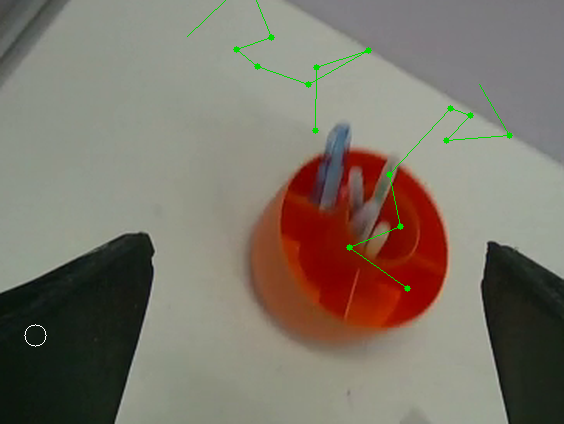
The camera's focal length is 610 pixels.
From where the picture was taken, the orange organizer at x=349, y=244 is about forty-four centimetres away.
